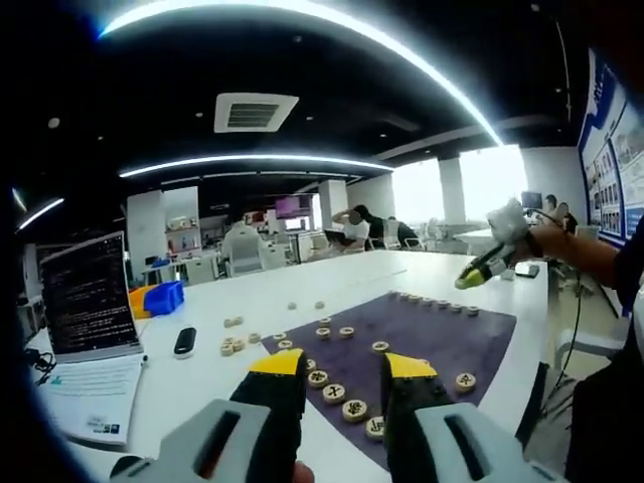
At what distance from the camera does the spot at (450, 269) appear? 77.6 centimeters
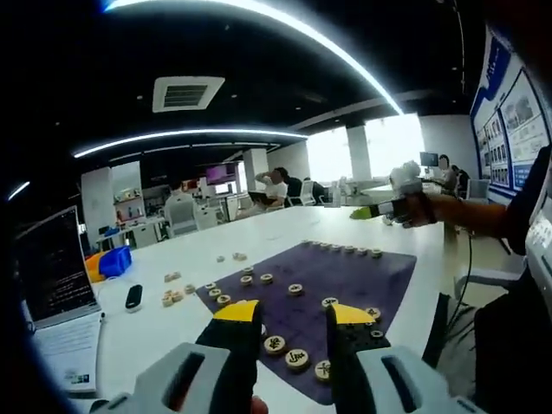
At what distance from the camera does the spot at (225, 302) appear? 29.4 centimeters
